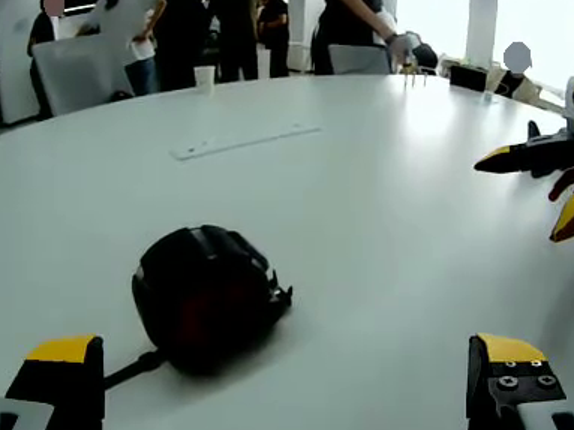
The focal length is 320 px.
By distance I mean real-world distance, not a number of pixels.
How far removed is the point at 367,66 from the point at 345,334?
1.579 meters

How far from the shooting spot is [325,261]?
300 millimetres

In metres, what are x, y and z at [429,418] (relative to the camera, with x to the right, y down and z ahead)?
(0.092, 0.137, 0.162)

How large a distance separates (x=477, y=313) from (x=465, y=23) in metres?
6.154

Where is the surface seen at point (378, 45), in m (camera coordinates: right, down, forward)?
(0.483, -0.894, 1.455)

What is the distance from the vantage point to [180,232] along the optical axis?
0.594ft

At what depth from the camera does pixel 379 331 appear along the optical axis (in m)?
0.229

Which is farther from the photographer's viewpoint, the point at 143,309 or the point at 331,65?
the point at 331,65

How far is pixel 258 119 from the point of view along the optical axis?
0.704 m

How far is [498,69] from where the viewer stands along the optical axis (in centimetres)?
162.7

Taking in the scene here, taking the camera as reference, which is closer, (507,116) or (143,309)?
(143,309)

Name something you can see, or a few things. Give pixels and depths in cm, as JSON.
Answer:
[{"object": "cup", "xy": [203, 75], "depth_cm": 89.8}, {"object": "tape measure", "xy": [206, 294], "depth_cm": 16.6}]

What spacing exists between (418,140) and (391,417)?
23.13 inches

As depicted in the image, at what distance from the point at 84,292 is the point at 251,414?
0.191m

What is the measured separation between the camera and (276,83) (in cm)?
114.5

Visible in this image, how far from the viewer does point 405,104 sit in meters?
0.942

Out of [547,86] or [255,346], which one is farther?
[547,86]

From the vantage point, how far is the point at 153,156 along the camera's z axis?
1.675ft
